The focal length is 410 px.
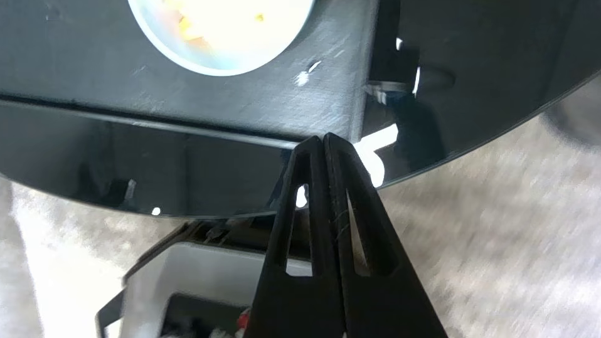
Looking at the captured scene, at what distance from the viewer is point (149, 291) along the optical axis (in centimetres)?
63.9

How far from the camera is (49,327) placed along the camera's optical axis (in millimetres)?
1100

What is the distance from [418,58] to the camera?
0.28 m

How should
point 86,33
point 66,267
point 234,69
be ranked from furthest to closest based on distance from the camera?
1. point 66,267
2. point 86,33
3. point 234,69

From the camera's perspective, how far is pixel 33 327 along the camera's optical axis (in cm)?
111.4

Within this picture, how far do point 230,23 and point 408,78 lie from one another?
0.425 ft

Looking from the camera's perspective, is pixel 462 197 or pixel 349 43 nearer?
pixel 349 43

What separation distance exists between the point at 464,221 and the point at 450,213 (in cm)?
3.0

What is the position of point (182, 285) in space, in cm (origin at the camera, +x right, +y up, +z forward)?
(-18.2, -17.9, 62.0)

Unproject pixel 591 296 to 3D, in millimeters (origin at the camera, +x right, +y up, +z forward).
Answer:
(551, -241, 771)

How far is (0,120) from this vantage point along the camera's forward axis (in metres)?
0.35

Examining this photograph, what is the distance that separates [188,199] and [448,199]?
55.3cm

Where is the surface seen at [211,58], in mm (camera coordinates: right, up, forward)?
(-60, 74, 267)

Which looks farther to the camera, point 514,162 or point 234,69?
point 514,162

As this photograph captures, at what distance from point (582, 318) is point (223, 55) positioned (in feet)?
2.87

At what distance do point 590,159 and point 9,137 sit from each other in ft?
2.71

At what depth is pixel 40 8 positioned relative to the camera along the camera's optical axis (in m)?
0.31

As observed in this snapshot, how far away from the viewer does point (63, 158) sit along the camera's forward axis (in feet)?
1.17

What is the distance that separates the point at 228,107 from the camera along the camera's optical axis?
30.8cm

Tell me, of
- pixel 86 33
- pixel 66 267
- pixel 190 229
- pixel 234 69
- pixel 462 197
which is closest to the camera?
pixel 234 69

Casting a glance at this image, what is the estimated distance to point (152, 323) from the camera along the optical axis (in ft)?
2.15

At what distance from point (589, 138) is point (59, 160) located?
77.3 centimetres

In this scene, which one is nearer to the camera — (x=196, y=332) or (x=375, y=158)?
(x=375, y=158)
